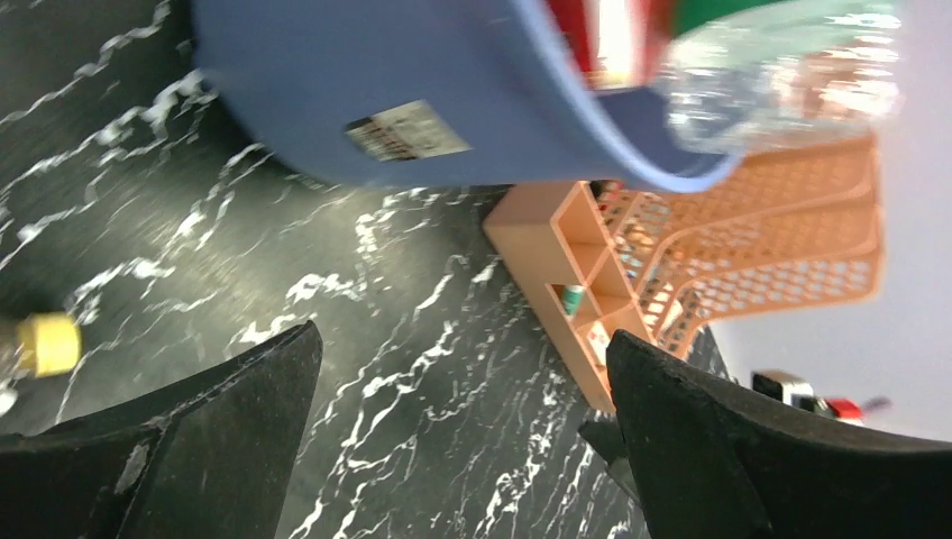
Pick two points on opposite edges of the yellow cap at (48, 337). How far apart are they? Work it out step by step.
Actual size ≈ 3.1 cm
Edge pixels: (47, 314), (52, 374)
Size in the image = sqrt((52 - 47)^2 + (374 - 314)^2) = 60 px
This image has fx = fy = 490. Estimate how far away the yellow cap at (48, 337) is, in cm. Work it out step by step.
Depth = focal length * actual size / size in the image = 490 * 3.1 / 60 = 25.3 cm
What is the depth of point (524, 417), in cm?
55.9
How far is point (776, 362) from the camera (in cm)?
91.8
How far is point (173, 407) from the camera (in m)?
0.083
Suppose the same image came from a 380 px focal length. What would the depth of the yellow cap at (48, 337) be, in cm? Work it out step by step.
Depth = focal length * actual size / size in the image = 380 * 3.1 / 60 = 19.6 cm
